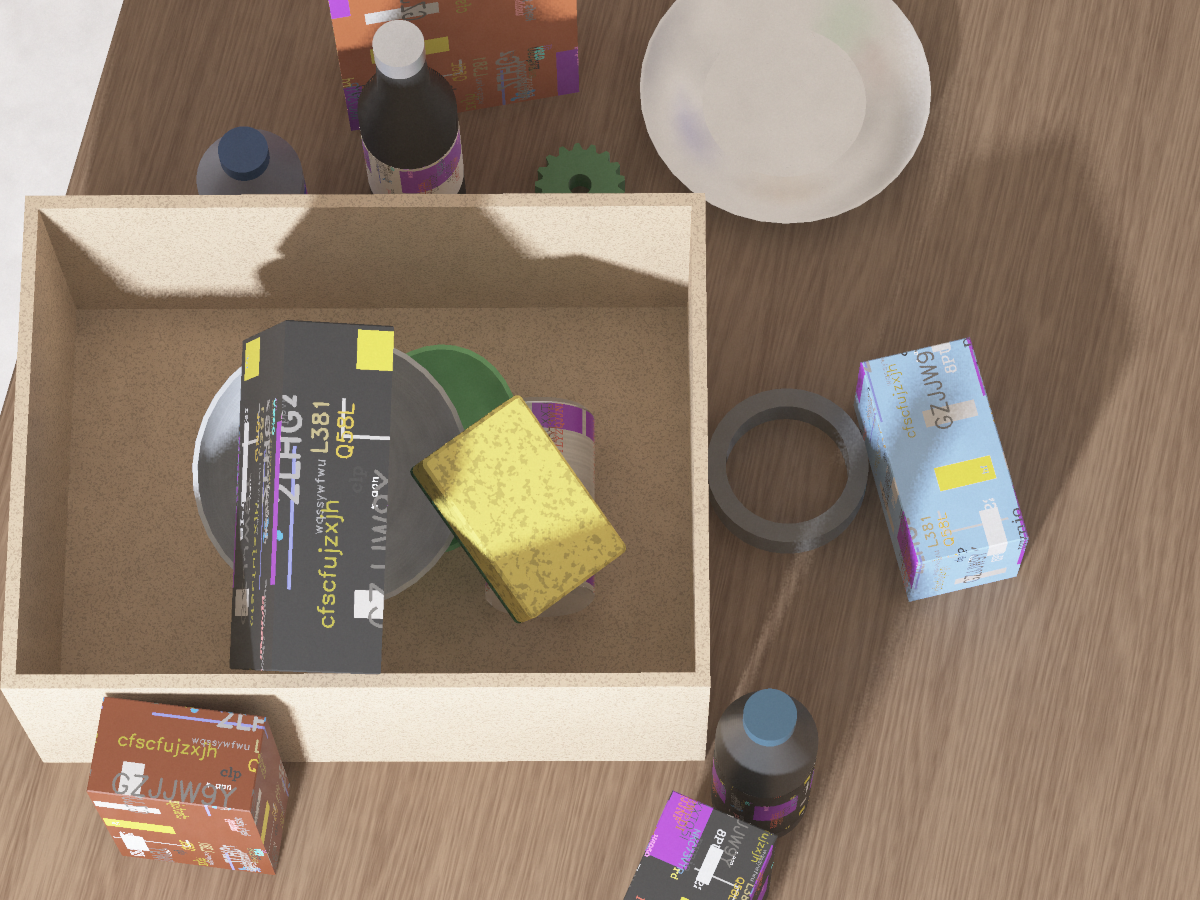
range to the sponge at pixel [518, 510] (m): 2.3
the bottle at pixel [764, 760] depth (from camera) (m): 2.2
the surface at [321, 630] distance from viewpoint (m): 2.2
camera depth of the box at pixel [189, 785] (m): 2.2
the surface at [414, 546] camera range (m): 2.3
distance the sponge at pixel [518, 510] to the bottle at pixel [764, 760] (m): 0.2
